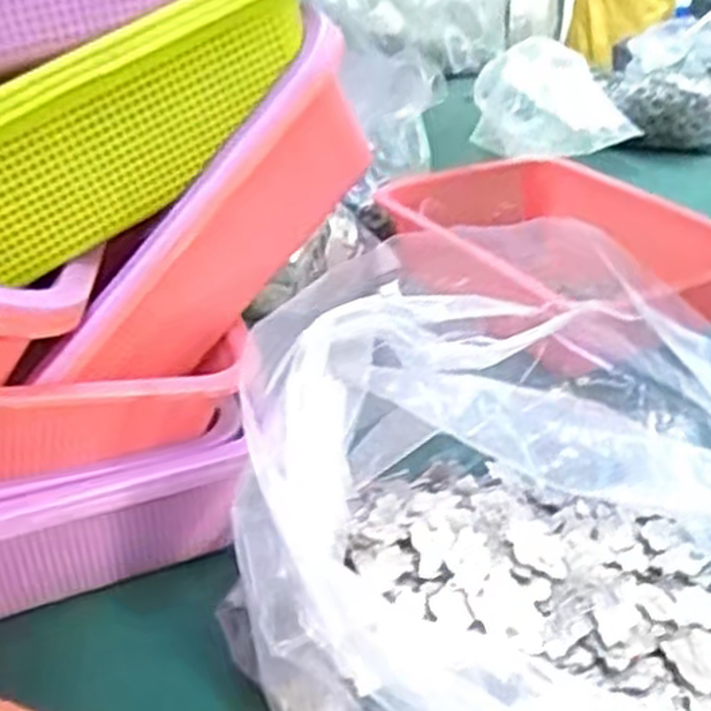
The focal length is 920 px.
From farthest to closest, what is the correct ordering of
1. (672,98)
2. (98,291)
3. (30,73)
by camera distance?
(672,98), (98,291), (30,73)

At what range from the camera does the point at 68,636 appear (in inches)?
19.44

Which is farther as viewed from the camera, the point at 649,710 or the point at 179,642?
the point at 179,642

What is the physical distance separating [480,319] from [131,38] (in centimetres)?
18.4

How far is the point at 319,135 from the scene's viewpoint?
45.0 cm

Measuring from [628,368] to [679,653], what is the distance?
15.8 cm

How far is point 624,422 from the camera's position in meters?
0.372

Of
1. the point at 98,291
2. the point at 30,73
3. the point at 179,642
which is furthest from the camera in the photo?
the point at 179,642

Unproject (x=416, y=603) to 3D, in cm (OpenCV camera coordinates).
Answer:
(2.9, 11.6, 42.4)

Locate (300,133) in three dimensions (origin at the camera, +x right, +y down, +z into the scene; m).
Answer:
(-0.025, -0.104, 0.443)

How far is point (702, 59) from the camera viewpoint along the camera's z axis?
1.161 meters

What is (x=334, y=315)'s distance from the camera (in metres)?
0.387

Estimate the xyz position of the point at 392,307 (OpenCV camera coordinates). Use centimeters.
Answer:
(1.6, -2.0, 39.4)

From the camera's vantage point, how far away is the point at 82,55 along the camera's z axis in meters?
0.378

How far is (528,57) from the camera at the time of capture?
1182 mm

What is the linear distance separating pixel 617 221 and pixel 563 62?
44.6 centimetres

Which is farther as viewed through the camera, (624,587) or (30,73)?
(624,587)

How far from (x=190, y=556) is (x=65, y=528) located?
9.4 cm

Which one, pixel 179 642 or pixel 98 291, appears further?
pixel 179 642

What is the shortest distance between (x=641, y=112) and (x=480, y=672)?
0.953 m

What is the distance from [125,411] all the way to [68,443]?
3.1 cm

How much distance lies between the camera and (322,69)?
0.445 metres

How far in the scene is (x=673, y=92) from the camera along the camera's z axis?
1158 mm
